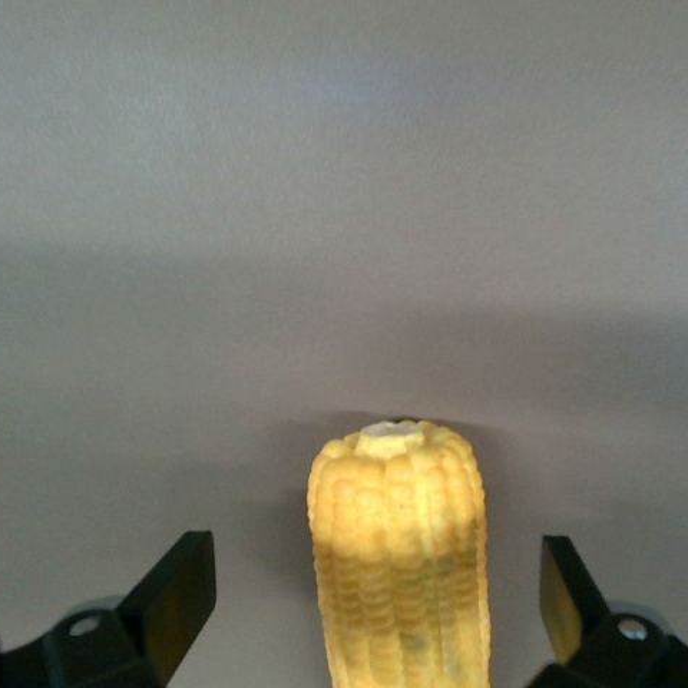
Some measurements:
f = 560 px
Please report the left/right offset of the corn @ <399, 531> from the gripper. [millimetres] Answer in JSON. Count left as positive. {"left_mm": -5}
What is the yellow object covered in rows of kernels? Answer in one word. Corn
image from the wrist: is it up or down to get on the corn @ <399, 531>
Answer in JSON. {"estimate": "up"}
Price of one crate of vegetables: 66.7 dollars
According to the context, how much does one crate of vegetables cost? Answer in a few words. 66.7 dollars
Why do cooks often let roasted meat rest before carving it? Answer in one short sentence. Resting helps the meat keep more of its juices when it is cut.
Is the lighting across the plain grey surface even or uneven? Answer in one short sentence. The lighting is uneven, with soft shadows across the surface.
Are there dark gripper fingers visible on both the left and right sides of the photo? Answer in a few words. Yes, on both sides.
